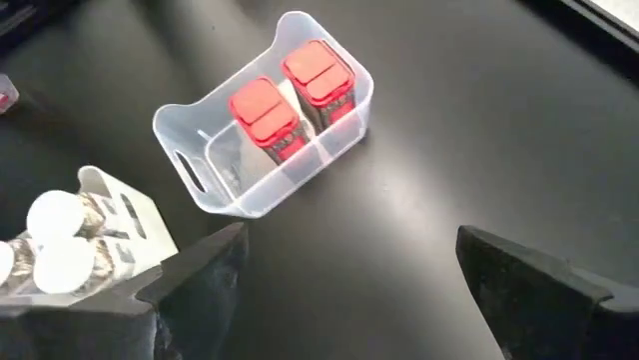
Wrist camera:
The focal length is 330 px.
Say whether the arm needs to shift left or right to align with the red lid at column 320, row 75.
Left, judging by the image.
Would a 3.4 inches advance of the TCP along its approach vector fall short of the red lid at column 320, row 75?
Yes
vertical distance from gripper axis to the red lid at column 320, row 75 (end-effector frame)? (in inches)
Just 1.6 inches up.
